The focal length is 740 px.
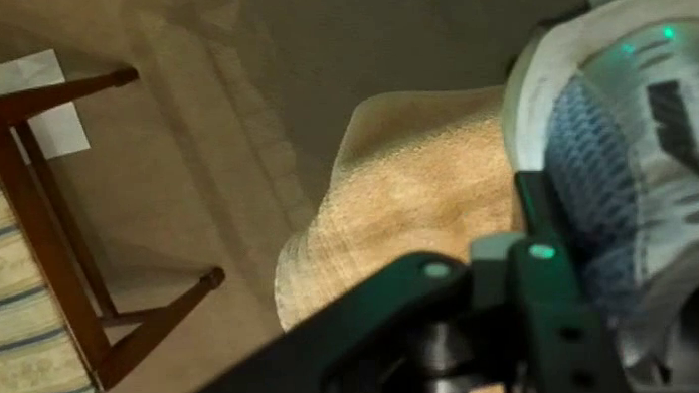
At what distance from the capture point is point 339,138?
145.1 cm

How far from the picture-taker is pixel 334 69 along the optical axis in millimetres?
1407

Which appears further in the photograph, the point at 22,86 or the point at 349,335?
the point at 22,86

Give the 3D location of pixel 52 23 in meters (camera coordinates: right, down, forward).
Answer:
(-0.601, -0.356, 1.559)

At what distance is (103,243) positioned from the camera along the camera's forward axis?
5.591 feet

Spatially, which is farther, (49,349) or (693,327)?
(49,349)

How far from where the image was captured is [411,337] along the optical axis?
111mm

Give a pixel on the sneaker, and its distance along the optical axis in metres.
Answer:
(685, 144), 0.123 metres

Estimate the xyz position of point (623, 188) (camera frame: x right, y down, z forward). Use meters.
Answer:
(0.048, -0.001, 0.127)

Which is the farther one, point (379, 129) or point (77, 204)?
point (77, 204)

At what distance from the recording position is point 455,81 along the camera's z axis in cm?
134.2

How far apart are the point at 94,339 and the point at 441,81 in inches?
28.87

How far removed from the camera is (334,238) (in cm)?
64.9

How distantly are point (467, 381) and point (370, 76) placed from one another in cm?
129.1

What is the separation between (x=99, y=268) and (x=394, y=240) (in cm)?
124.9

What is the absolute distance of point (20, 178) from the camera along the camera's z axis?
1210 millimetres

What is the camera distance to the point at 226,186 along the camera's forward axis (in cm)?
156.4

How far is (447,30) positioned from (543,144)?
3.951ft
